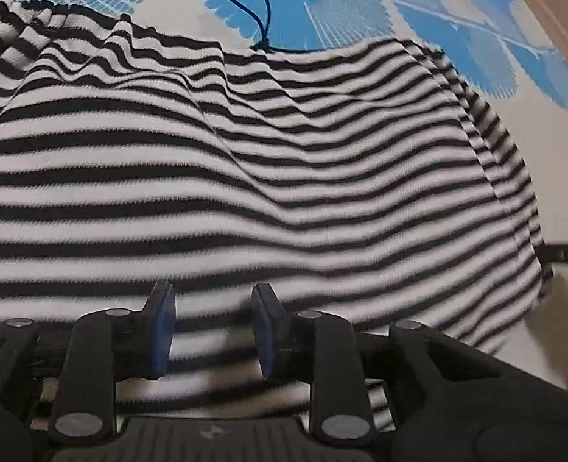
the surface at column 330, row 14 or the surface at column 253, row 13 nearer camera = the surface at column 253, row 13
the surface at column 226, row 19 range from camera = 35.3 cm
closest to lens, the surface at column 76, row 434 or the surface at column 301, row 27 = the surface at column 76, row 434
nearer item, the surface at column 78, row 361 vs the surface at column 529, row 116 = the surface at column 78, row 361
